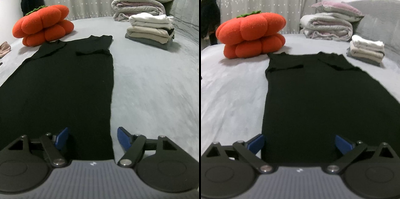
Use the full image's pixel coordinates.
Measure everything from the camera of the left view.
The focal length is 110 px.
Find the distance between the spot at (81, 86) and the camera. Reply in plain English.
The range from the camera to the spot at (81, 86) is 23.2 centimeters.
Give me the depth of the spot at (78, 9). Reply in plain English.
The spot at (78, 9) sits 181.0 centimeters from the camera.
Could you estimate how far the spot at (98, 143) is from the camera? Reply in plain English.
The spot at (98, 143) is at a depth of 14.6 centimeters.
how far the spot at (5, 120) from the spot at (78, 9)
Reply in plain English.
A straight line from the spot at (5, 120) to the spot at (78, 9) would be 253.4 centimeters long.
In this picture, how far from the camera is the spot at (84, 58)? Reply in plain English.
The spot at (84, 58) appears at a camera distance of 32.7 centimeters.
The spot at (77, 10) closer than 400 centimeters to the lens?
yes
